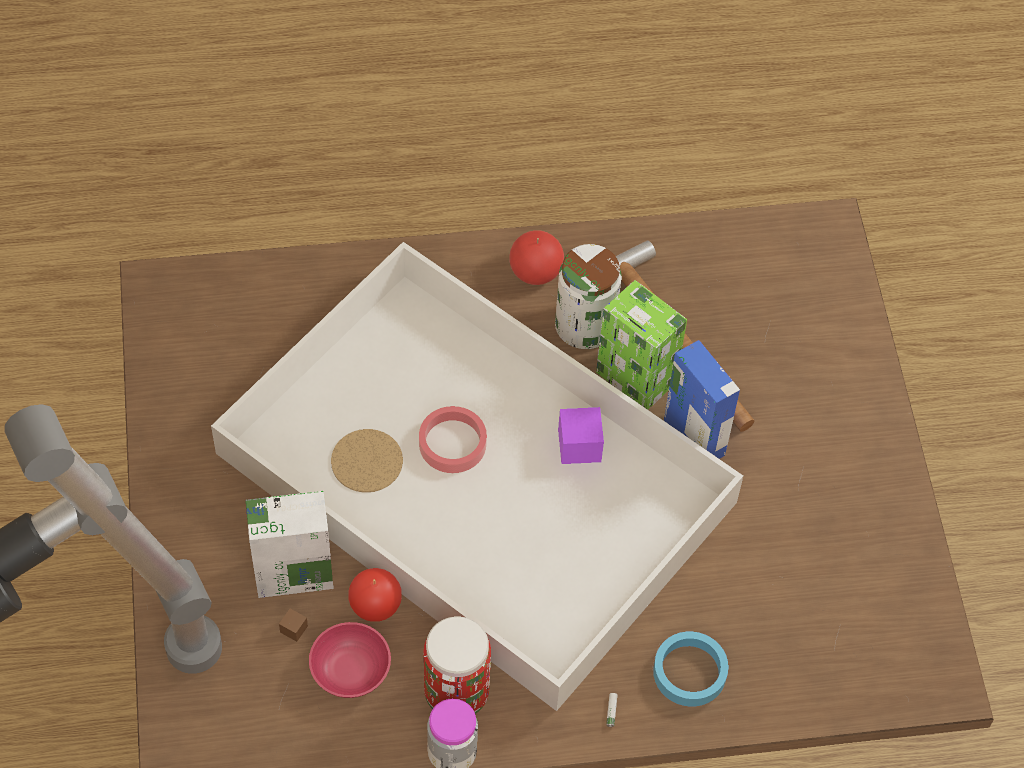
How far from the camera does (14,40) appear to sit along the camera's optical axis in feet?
14.05

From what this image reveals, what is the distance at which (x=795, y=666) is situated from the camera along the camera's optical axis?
2.82 m

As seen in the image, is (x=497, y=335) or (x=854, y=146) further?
(x=854, y=146)

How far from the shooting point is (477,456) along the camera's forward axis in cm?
294.7

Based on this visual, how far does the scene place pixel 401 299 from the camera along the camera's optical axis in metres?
3.11

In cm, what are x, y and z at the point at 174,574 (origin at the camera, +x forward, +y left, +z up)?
(258.7, 40.7, -23.0)

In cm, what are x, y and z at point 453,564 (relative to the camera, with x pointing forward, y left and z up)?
(288.1, 7.9, -24.2)

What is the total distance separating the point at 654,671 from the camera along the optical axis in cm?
279.6

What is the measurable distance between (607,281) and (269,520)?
58.8 centimetres

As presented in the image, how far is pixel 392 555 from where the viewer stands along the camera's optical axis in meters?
2.81

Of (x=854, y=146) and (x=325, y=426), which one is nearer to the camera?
(x=325, y=426)

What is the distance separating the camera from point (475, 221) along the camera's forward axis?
4080 mm

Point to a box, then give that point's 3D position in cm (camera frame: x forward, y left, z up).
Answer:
(289,543), at (273.3, 28.3, -20.3)

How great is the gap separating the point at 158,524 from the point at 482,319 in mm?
542

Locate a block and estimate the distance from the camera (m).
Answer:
(580, 435), 2.929 m

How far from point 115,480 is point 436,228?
784 mm

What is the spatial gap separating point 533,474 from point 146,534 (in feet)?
2.13

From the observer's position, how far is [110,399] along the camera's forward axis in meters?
3.85
